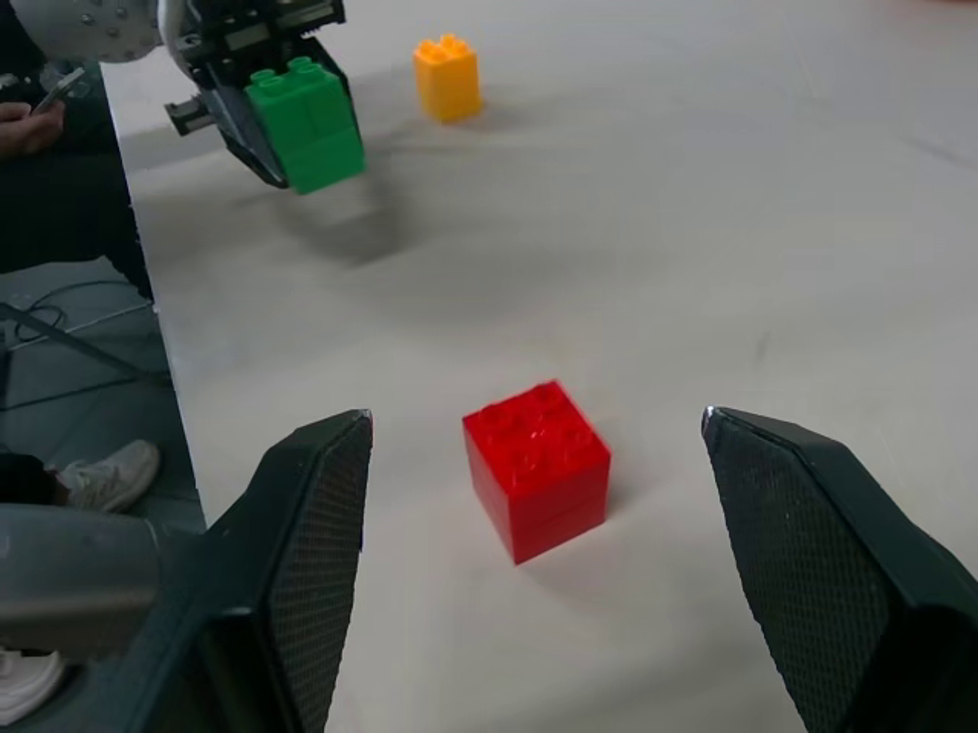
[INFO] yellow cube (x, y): <446, 75>
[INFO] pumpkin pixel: no pumpkin in this image
